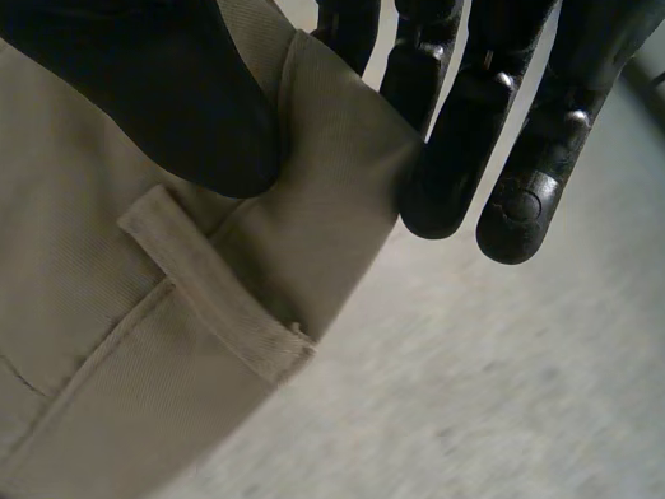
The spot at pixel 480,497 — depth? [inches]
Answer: That's 26.1 in.
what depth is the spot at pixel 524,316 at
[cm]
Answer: The camera is 80.7 cm from the spot at pixel 524,316.
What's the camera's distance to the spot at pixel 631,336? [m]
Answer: Roughly 0.883 m from the viewpoint.
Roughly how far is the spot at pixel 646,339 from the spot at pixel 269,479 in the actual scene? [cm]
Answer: Close to 73.6 cm.
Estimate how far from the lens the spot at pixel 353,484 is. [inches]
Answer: Maybe 23.5 in.
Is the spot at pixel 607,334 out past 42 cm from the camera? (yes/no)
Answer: yes
